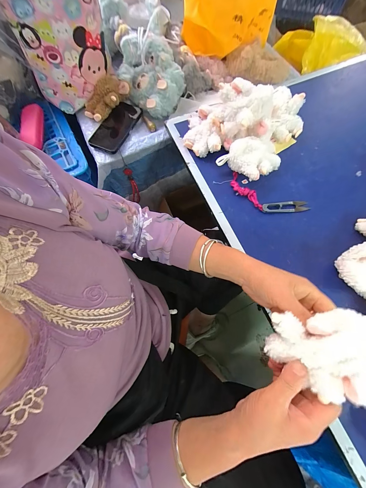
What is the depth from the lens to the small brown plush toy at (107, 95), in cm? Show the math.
Edges: (117, 78), (94, 120)
Actual span parallel to the image plane ≈ 13.0 cm
Apparent span = √((117 − 94)² + (120 − 78)²) = 48 px
Focal length ≈ 200 px
Distance from the camera = focal length × actual span / apparent span = 200 × 13.0 / 48 = 54.2 cm
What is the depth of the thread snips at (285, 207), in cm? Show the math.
Edges: (262, 208), (308, 205)
Actual span parallel to the image plane ≈ 9.9 cm
Apparent span = √((308 − 262)² + (208 − 205)²) = 46 px
Distance from the camera = focal length × actual span / apparent span = 200 × 9.9 / 46 = 43.0 cm
